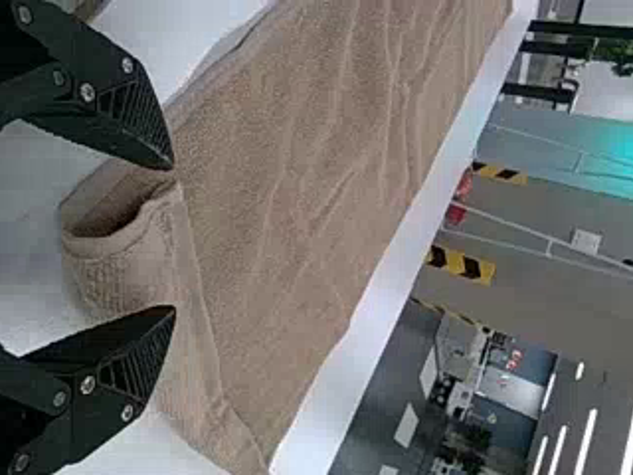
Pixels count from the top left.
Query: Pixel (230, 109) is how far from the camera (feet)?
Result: 0.8 feet
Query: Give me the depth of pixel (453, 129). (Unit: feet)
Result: 2.1 feet
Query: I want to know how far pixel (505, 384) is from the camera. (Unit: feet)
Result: 39.1 feet
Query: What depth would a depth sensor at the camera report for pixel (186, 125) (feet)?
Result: 0.7 feet
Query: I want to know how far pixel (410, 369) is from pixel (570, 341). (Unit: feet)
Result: 11.0 feet
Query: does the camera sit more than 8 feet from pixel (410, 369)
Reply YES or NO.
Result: YES
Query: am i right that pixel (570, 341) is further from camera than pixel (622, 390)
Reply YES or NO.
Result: NO
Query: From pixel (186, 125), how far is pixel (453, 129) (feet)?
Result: 1.7 feet
